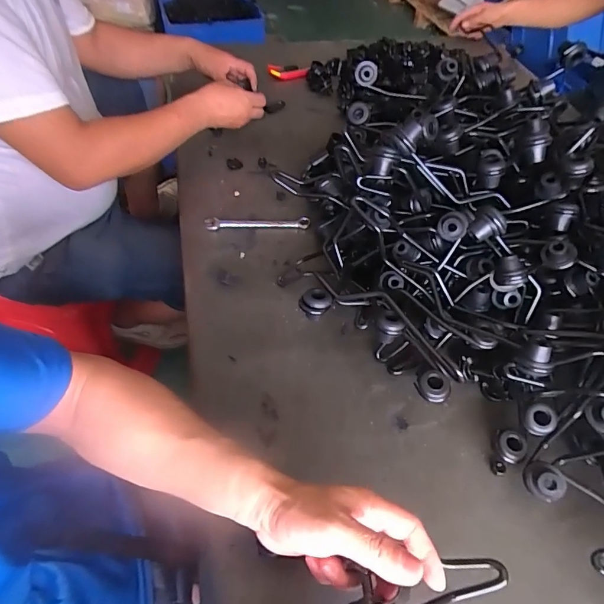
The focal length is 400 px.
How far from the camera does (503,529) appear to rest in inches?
15.75

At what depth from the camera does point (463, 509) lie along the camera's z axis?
0.410 m

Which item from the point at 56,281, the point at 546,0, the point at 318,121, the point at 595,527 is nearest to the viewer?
the point at 595,527

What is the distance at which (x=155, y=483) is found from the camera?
1.153ft

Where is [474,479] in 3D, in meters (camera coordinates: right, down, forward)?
(0.184, 0.188, 0.429)

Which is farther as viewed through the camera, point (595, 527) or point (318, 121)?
point (318, 121)

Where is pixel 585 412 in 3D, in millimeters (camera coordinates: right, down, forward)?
(282, 110, 401)

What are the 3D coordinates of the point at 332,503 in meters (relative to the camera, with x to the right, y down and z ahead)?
(0.022, 0.145, 0.291)

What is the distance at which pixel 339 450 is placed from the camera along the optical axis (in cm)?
44.0

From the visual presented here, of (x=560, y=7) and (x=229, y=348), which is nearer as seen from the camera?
(x=229, y=348)

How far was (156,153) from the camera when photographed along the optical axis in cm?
66.5

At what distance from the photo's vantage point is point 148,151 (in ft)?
2.091

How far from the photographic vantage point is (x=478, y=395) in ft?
1.614

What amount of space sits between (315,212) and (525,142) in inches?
12.55

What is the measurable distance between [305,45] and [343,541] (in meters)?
1.233

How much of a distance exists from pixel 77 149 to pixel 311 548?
0.589 m

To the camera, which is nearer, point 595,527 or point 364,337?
point 595,527

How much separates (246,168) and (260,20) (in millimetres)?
2207

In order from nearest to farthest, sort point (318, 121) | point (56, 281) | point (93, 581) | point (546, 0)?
point (93, 581)
point (56, 281)
point (318, 121)
point (546, 0)

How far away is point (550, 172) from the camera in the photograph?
46.8 centimetres

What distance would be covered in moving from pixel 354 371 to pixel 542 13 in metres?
1.301

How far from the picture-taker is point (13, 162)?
0.626 metres

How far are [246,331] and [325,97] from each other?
0.658 meters
